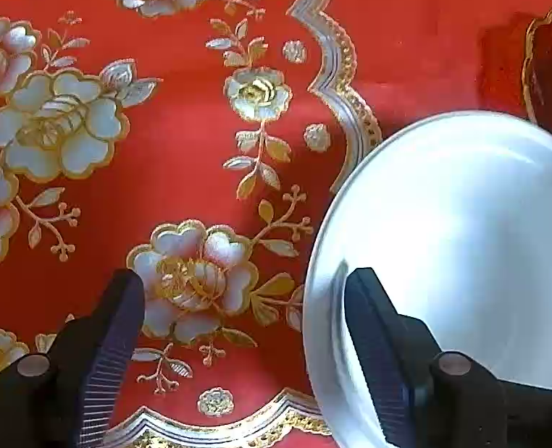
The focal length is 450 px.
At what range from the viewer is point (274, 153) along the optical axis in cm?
17.7

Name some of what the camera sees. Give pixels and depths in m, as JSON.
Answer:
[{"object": "white plate", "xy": [474, 259], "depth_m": 0.162}]

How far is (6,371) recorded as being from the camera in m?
0.073

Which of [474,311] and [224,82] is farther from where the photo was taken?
[224,82]

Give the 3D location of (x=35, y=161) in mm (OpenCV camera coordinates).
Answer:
(-98, -23, 162)

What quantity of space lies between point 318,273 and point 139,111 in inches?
4.05

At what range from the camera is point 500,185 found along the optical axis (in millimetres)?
153

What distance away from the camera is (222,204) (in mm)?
169

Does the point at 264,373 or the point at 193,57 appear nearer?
the point at 264,373

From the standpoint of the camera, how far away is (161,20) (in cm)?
18.7

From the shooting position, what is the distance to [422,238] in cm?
15.9

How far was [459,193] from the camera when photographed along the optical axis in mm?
154

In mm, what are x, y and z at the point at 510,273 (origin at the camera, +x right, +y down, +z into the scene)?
(93, 22, 160)

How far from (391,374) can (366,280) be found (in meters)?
0.031

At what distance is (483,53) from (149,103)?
0.565 ft

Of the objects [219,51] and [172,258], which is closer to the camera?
[172,258]

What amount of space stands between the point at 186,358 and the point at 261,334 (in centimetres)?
2.8

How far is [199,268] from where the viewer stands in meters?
0.162
